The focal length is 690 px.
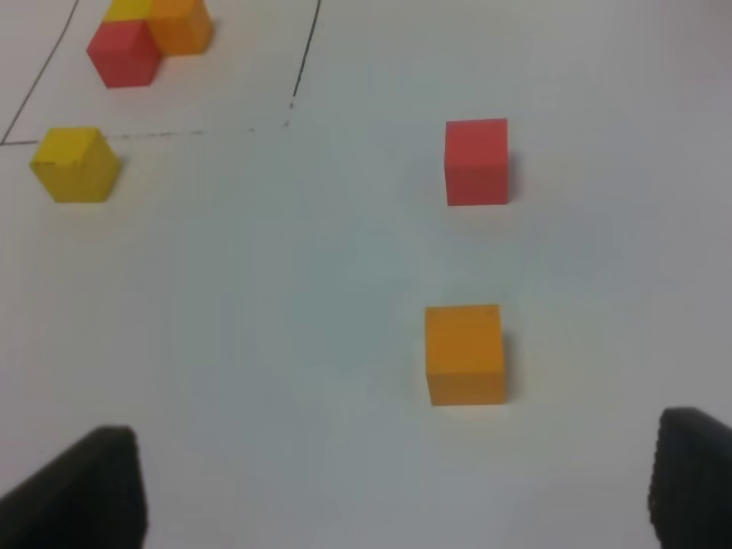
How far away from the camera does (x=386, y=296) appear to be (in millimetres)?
434

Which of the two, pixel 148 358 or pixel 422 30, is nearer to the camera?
pixel 148 358

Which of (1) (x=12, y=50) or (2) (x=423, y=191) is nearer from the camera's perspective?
(2) (x=423, y=191)

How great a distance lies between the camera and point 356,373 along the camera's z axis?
15.85 inches

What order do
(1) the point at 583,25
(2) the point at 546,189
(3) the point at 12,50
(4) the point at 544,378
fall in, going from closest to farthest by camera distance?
(4) the point at 544,378 < (2) the point at 546,189 < (1) the point at 583,25 < (3) the point at 12,50

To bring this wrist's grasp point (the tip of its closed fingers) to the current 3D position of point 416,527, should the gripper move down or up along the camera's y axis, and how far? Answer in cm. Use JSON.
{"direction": "down", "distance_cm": 9.5}

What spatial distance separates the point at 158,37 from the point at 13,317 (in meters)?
0.274

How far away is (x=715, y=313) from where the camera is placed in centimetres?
39.9

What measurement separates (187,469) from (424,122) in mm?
301

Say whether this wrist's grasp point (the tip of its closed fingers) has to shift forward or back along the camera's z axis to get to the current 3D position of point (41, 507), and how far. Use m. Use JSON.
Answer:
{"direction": "back", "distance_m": 0.028}

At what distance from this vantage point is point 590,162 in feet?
1.585

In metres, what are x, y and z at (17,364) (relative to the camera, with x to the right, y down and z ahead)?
(-0.217, 0.055, 0.435)

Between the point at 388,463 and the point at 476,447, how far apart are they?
47 millimetres

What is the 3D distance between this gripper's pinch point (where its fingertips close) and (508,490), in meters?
0.253

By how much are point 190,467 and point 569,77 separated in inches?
15.48

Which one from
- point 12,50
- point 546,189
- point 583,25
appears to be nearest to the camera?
point 546,189

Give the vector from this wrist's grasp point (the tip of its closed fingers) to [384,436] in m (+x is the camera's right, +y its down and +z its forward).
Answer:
(0.006, 0.057, 0.257)

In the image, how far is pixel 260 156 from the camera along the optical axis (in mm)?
527

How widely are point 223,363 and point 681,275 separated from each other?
0.911ft

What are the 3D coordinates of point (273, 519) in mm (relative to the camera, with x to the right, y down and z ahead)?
(-48, 124, 356)

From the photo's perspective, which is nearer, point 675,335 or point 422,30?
point 675,335

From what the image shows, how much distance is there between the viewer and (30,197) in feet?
1.733

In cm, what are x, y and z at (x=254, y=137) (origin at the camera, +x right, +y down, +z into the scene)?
(-8.8, -10.7, 54.0)

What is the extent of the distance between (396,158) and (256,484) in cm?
25.3

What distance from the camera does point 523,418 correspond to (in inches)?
14.73

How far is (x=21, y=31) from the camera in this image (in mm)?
677

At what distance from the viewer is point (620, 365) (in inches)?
15.22
